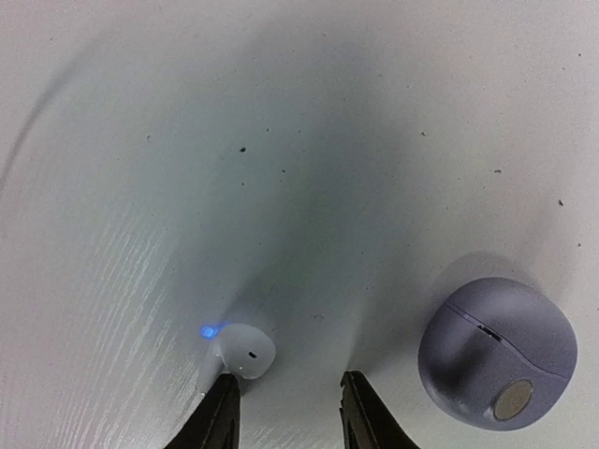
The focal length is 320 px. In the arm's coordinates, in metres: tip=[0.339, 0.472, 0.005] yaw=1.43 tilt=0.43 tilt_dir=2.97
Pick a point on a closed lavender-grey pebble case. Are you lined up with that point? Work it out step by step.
Closed lavender-grey pebble case: at (496, 351)
Going straight down, the gripper lands at: (290, 384)
Gap right in the image ≈ 0.055 m
Gap up in the image ≈ 0.017 m
Image right, in the arm's axes = (cos(yaw), sin(yaw)) = (cos(1.43), sin(1.43)) = (0.140, 0.990)
Image up, in the arm's axes = (-sin(yaw), cos(yaw)) = (-0.990, 0.140)
Move = gap right * image right + gap up * image up = 0.055 * (0.140, 0.990) + 0.017 * (-0.990, 0.140) = (-0.009, 0.057) m
Goal = tip + move = (0.339, 0.472) + (-0.009, 0.057) = (0.330, 0.529) m
Length of the move = sqrt((-0.009)^2 + 0.057^2) = 0.058 m
Lined up (within 0.02 m)? 0.058 >= 0.02, so no
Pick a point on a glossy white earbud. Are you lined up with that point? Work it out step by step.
Glossy white earbud: at (245, 351)
Going straight down, the gripper lands at: (290, 384)
Gap right in the image ≈ -0.014 m
Gap up in the image ≈ 0.012 m
Image right, in the arm's axes = (cos(yaw), sin(yaw)) = (cos(1.43), sin(1.43)) = (0.140, 0.990)
Image up, in the arm's axes = (-sin(yaw), cos(yaw)) = (-0.990, 0.140)
Move = gap right * image right + gap up * image up = -0.014 * (0.140, 0.990) + 0.012 * (-0.990, 0.140) = (-0.014, -0.012) m
Goal = tip + move = (0.339, 0.472) + (-0.014, -0.012) = (0.325, 0.460) m
Length of the move = sqrt((-0.014)^2 + (-0.012)^2) = 0.018 m
Lined up (within 0.02 m)? 0.018 < 0.02, so yes
